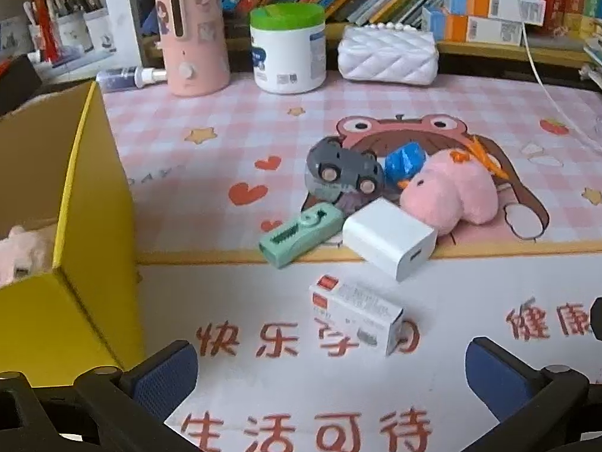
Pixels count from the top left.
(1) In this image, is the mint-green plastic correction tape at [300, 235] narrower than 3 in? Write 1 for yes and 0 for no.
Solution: 1
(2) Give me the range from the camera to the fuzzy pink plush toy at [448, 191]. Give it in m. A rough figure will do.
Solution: 0.31 m
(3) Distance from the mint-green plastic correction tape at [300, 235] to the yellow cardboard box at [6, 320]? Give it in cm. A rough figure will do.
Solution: 20 cm
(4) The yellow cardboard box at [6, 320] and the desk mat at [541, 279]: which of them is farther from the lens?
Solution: the desk mat
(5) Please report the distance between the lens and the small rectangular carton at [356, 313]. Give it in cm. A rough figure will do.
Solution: 25 cm
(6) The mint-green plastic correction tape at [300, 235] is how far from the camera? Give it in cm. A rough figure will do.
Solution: 31 cm
